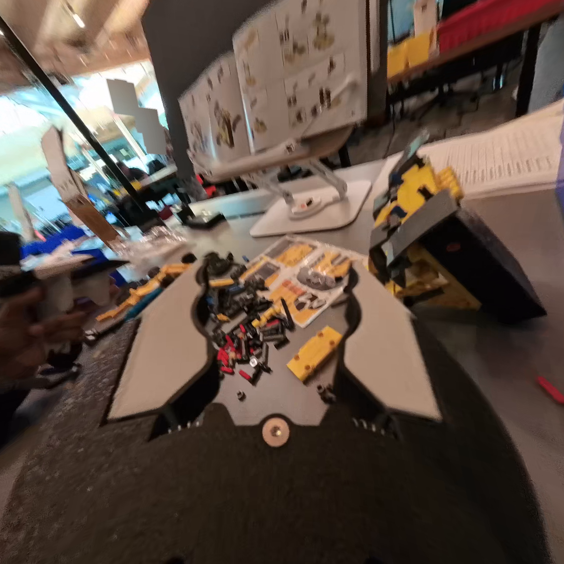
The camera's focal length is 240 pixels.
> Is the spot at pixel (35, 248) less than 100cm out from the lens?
No.
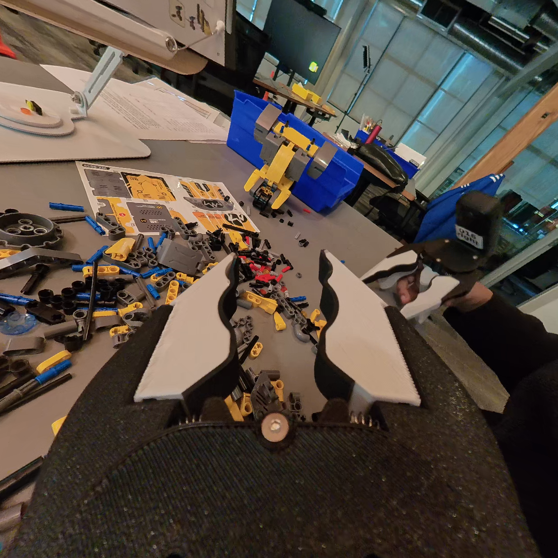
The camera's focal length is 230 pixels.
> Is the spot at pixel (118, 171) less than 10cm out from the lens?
No.
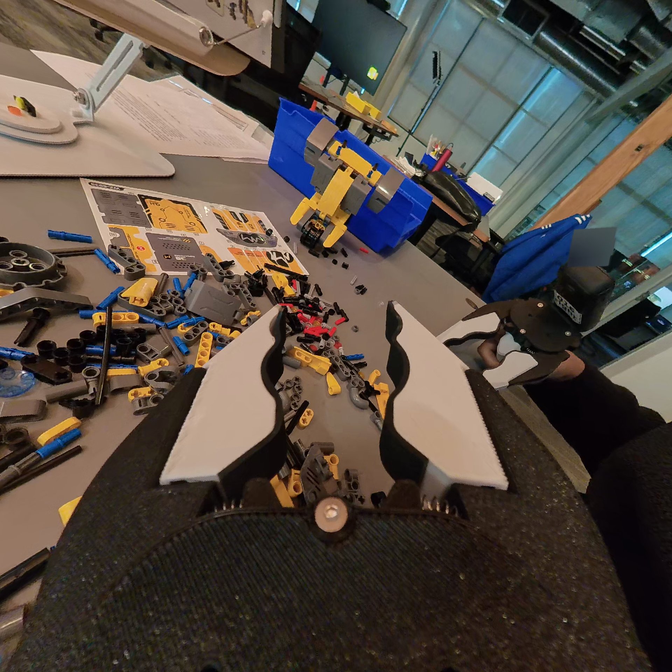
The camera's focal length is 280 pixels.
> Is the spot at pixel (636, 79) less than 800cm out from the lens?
Yes.
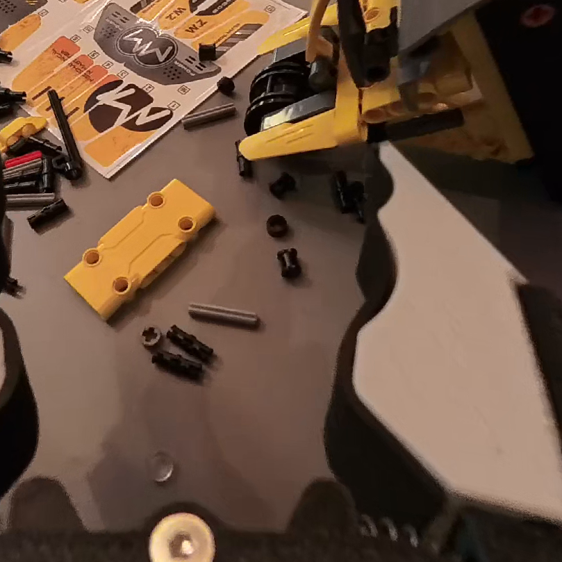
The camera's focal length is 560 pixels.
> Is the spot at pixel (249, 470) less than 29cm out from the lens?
Yes.
